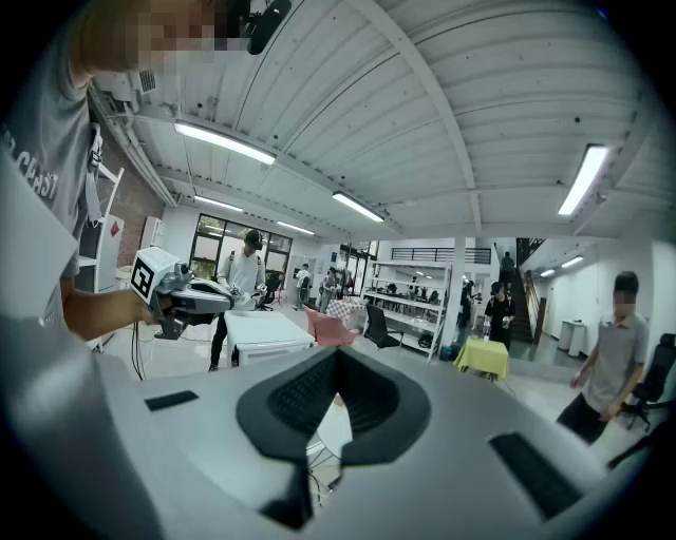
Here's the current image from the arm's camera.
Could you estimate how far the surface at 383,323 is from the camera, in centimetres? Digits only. 211.8
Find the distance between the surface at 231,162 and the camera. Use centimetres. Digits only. 205.9
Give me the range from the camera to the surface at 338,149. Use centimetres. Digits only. 169.2
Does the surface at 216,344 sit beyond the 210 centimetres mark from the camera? no
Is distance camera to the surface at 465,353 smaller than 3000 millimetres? yes
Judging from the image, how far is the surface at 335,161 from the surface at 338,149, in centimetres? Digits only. 25.4
